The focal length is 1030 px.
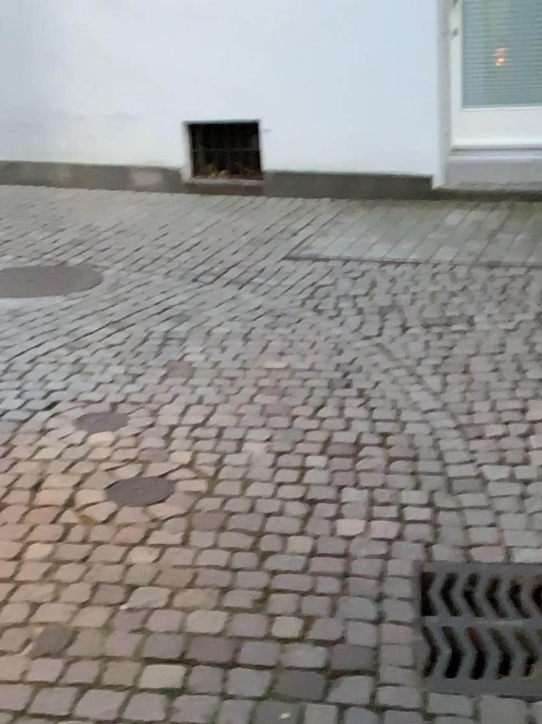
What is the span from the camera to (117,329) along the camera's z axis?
4.62 metres

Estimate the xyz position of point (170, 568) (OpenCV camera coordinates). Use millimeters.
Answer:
(-262, 540, 2731)

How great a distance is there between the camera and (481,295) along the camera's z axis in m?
4.62

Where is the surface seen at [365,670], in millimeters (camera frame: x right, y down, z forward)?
(209, 680, 2289)

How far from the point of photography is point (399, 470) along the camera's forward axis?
325 centimetres

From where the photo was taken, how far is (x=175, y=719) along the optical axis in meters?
2.15

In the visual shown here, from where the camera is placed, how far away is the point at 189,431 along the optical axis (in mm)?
3559

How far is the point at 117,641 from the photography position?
7.93 feet

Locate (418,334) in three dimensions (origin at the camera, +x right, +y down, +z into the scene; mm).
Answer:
(626, -116, 4333)

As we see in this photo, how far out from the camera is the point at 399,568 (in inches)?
107

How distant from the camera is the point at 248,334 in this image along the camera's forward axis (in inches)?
176

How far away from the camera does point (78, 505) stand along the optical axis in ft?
10.1
